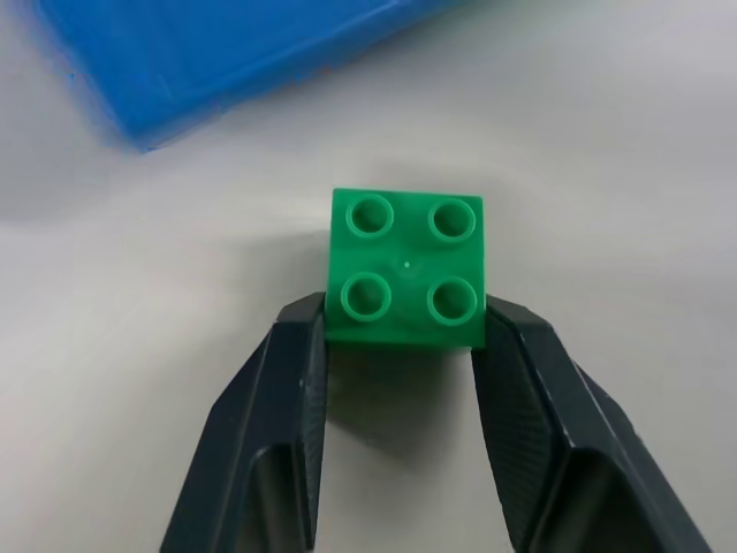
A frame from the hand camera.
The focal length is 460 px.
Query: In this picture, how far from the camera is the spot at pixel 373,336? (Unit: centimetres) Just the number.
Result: 8.9
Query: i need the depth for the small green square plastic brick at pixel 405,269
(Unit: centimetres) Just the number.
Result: 8.8
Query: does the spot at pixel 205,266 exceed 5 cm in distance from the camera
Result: Yep.
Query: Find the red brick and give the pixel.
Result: No red brick in view.
